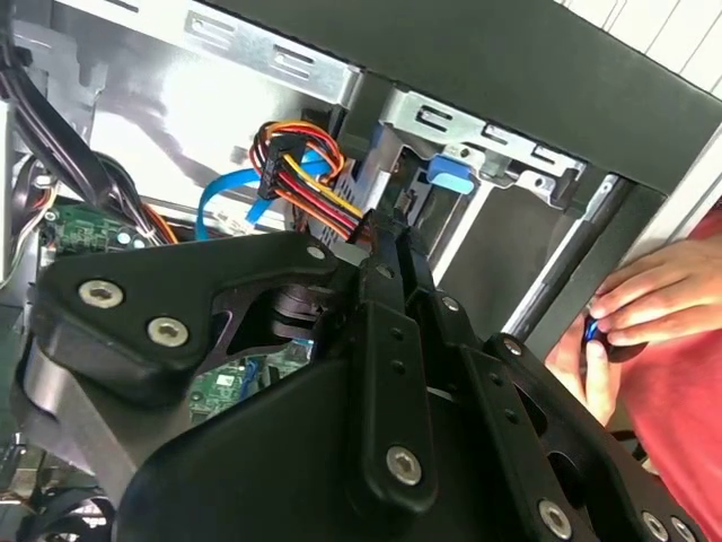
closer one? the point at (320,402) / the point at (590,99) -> point at (320,402)
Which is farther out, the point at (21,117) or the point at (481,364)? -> point at (21,117)
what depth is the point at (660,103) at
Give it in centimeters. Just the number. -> 15.1
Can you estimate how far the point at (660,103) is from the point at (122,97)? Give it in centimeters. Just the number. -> 27.5
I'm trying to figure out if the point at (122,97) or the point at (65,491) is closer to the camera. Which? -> point at (122,97)
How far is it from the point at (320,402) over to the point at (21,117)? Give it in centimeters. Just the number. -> 14.9
